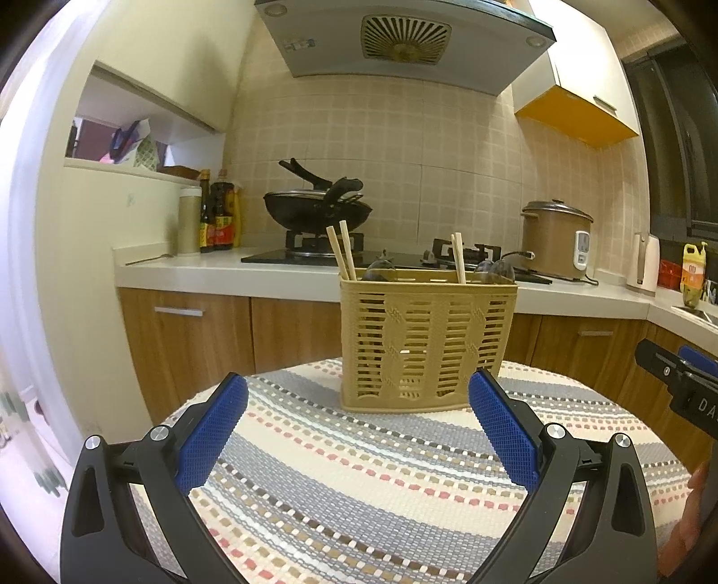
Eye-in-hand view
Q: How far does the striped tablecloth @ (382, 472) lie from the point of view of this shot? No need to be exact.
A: about 20 centimeters
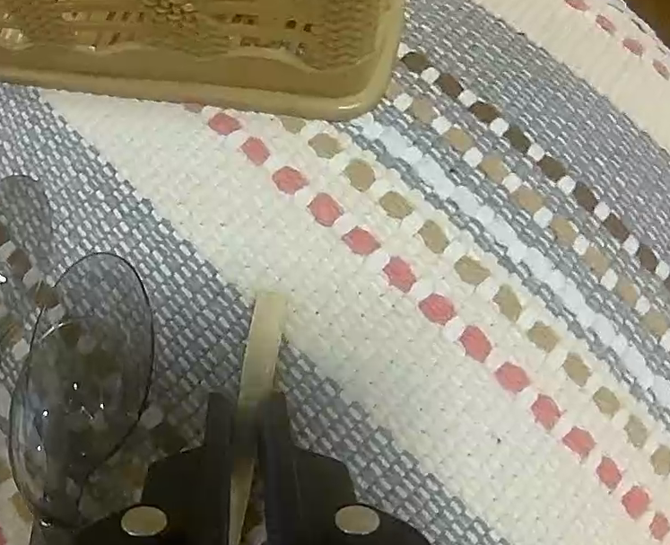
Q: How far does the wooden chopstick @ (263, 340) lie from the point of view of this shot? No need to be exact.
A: about 13 centimeters
